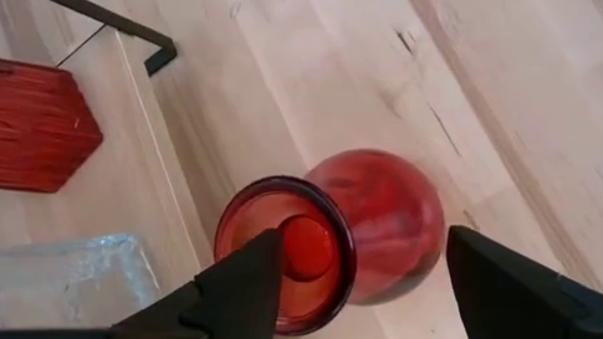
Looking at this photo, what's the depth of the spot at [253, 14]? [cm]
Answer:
24.0 cm
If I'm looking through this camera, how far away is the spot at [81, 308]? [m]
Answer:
0.173 m
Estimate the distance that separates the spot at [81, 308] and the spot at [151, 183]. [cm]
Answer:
6.5 cm
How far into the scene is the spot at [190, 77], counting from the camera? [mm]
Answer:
258 mm
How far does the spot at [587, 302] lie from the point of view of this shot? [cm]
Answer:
6.2 cm
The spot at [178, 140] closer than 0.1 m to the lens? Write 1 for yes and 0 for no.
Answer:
0
